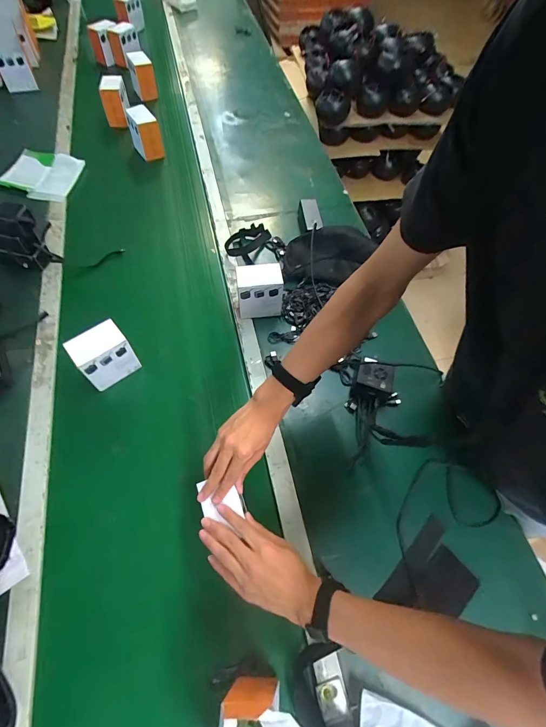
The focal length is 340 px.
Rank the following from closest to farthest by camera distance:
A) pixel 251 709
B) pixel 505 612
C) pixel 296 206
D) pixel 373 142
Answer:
pixel 251 709, pixel 505 612, pixel 296 206, pixel 373 142

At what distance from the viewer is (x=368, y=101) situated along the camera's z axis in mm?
1279

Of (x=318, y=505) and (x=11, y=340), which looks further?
(x=11, y=340)

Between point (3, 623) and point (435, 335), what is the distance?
1691 mm

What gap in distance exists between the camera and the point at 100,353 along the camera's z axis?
641mm

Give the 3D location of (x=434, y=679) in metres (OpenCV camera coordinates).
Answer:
(0.152, 0.298, 0.321)

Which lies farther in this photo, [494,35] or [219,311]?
[219,311]

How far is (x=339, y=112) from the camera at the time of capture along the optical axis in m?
1.275

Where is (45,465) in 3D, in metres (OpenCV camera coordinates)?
(-0.426, 0.192, 0.640)

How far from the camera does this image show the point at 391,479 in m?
0.649

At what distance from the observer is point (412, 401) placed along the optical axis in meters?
0.765

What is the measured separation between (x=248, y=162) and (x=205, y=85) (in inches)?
20.66

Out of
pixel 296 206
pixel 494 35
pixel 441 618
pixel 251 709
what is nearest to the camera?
pixel 494 35

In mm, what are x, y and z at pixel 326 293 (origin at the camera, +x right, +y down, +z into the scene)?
(132, -172, 838)

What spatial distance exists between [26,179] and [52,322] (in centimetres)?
63.5

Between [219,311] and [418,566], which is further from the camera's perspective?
[219,311]

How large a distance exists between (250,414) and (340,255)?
0.531 meters

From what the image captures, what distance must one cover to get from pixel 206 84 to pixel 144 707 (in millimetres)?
1844

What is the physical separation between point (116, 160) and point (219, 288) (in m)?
0.577

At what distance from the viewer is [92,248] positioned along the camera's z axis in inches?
52.22

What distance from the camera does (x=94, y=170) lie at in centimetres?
110.1

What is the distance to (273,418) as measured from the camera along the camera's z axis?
0.527m

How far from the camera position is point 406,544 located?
1.965ft
